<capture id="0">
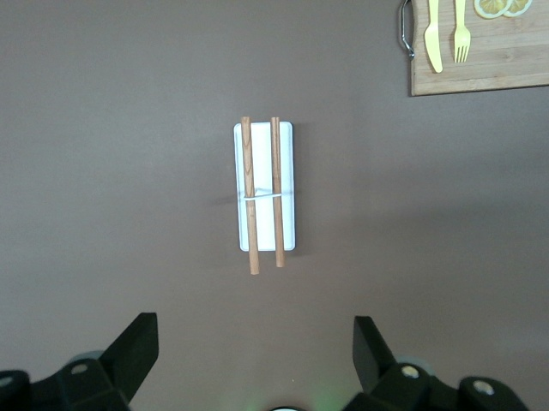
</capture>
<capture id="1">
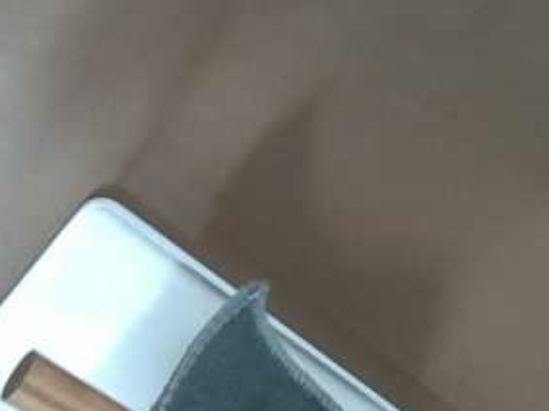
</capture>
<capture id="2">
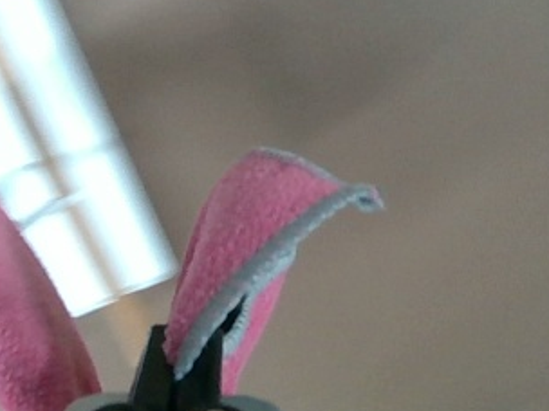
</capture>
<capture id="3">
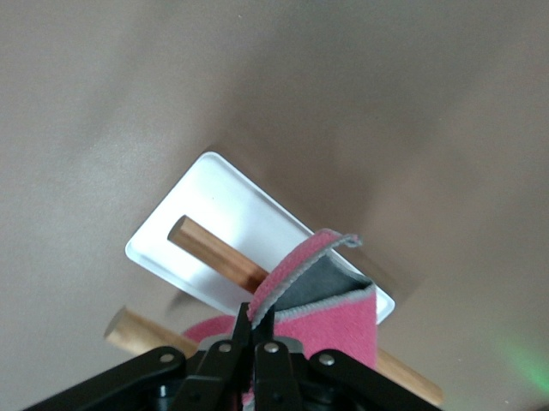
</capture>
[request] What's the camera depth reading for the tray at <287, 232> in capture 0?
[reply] Its depth is about 625 mm.
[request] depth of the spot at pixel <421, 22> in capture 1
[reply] The camera is 287 mm from the spot at pixel <421, 22> in capture 1.
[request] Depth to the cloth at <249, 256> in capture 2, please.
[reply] It's 152 mm away.
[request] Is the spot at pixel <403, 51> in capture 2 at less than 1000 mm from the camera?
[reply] Yes.
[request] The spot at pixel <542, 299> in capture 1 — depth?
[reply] Approximately 336 mm.
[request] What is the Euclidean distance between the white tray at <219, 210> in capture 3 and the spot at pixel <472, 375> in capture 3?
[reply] The distance is about 393 mm.
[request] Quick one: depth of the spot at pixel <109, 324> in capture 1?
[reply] 295 mm or so.
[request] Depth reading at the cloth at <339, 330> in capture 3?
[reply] I'd estimate 190 mm.
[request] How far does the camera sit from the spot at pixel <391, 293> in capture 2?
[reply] Somewhere near 592 mm.
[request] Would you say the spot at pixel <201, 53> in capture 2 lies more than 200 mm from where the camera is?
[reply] Yes.
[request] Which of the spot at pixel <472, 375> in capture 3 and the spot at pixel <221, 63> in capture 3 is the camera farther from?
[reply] The spot at pixel <472, 375> in capture 3 is more distant.
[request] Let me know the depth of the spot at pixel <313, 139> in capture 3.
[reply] I'd estimate 263 mm.
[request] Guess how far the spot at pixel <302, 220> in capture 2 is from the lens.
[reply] Looks like 156 mm.
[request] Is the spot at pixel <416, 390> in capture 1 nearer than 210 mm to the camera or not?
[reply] No.
